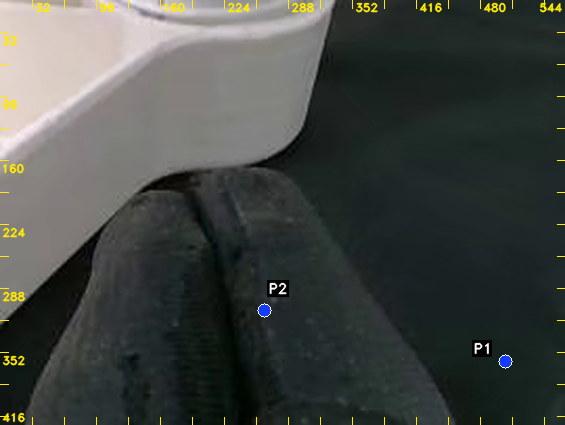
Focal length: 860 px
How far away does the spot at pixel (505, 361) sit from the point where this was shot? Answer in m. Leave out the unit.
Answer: 0.199
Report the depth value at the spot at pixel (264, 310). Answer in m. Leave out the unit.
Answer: 0.070
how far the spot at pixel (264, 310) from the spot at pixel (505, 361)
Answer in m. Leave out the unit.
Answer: 0.140
